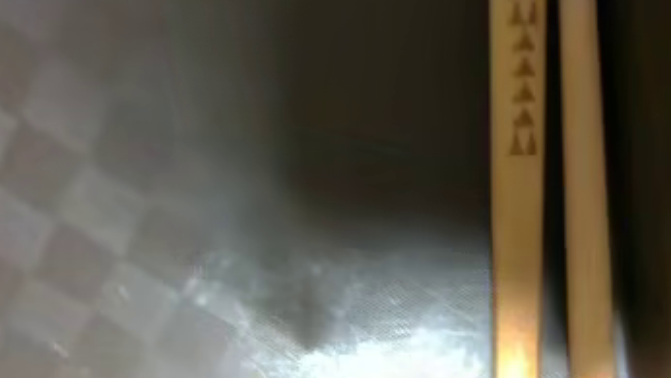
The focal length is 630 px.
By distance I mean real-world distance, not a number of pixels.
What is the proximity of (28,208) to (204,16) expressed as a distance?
0.048 m

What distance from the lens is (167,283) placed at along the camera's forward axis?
11.6 cm

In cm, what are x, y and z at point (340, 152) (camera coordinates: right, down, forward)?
(0.1, -0.6, 10.4)

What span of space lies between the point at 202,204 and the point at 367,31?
41mm

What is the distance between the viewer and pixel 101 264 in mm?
118

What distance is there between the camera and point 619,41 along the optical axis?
92mm

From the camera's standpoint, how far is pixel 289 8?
3.93 inches

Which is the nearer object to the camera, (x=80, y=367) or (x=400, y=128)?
(x=400, y=128)

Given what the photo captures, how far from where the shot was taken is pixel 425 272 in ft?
0.350

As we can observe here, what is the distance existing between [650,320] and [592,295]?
15 millimetres

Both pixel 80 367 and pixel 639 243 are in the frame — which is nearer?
pixel 639 243

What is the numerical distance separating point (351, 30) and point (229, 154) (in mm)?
29

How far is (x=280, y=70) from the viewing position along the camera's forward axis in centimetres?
10.3

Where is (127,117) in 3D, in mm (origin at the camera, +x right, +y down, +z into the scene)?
(-34, -12, 109)

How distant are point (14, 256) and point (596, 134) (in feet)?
0.339

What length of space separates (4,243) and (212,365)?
0.142ft

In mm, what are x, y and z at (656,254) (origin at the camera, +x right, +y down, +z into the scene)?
(53, 11, 98)

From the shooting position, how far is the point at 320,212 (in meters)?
0.107

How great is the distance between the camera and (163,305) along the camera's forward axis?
0.386 ft

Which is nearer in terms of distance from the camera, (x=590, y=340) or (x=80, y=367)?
(x=590, y=340)

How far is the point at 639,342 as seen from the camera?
0.102 meters
